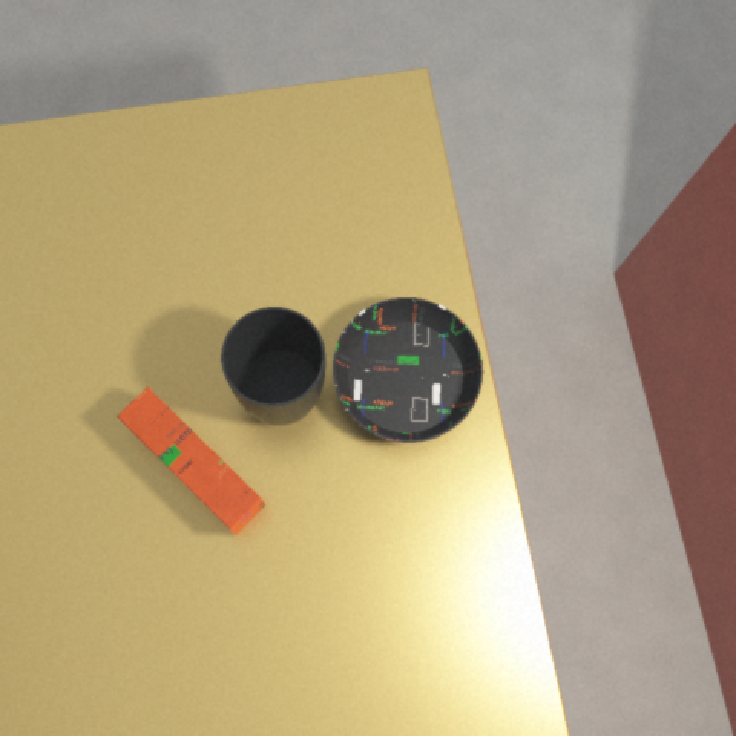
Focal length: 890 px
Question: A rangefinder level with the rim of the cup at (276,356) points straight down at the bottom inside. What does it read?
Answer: 3.1 inches

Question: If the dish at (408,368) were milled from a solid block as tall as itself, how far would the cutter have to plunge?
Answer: 0.9 inches

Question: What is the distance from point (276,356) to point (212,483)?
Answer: 4.4 inches

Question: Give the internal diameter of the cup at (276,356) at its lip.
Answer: 2.5 inches

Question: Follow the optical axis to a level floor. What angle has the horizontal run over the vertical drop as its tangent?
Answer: 16°

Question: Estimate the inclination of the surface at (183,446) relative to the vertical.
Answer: 90°

